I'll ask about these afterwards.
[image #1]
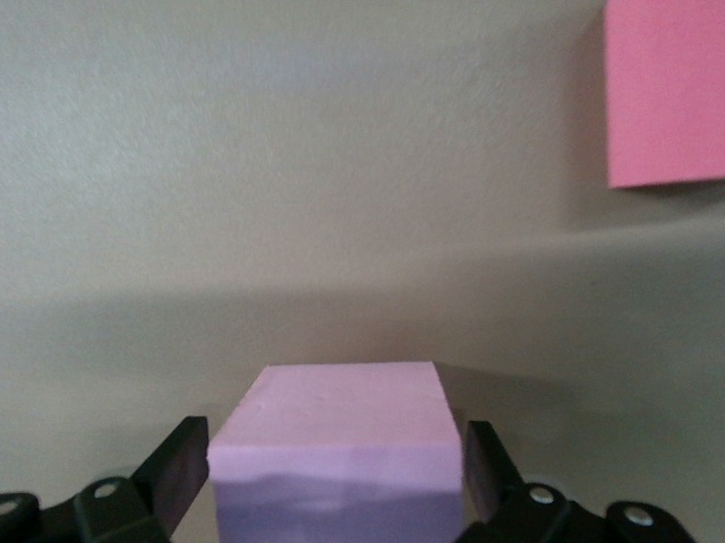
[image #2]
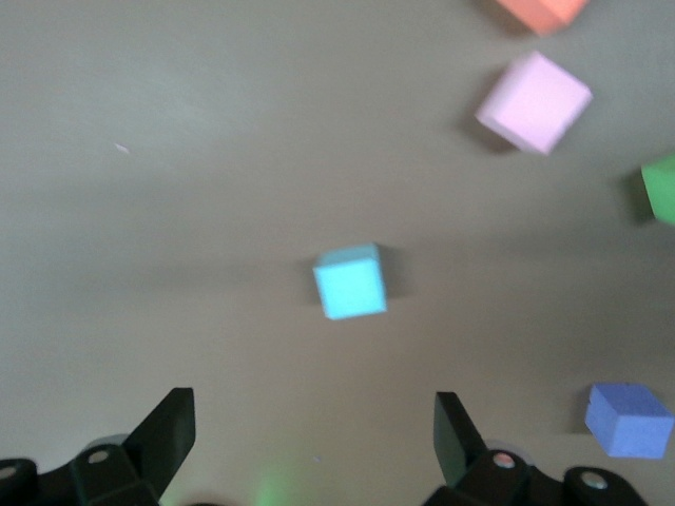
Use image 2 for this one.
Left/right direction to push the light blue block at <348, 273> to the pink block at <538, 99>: right.
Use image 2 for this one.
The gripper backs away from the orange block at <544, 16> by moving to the left.
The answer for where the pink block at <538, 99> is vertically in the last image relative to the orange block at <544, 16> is down.
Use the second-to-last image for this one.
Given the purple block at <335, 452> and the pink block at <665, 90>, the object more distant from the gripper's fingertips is the pink block.
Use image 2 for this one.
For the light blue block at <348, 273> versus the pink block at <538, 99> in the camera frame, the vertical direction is down.
